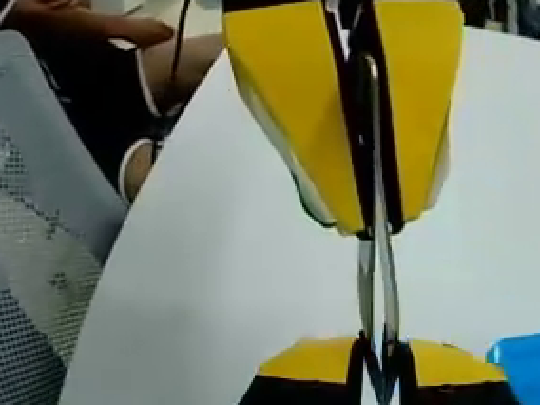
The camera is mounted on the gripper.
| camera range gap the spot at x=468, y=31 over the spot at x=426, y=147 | 55.9 cm |
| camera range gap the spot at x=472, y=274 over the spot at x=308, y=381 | 15.5 cm |
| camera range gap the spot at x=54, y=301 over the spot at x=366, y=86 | 18.4 cm |
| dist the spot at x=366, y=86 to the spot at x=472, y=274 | 21.2 cm |
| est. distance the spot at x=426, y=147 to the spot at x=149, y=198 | 26.2 cm |
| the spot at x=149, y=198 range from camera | 30.4 cm |
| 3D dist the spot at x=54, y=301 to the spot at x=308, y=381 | 24.8 cm |
